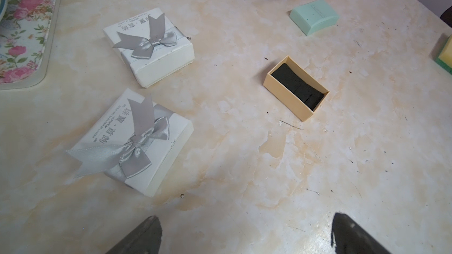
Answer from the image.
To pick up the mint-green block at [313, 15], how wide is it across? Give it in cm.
about 5.0 cm

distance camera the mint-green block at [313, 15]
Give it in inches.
about 12.6 in

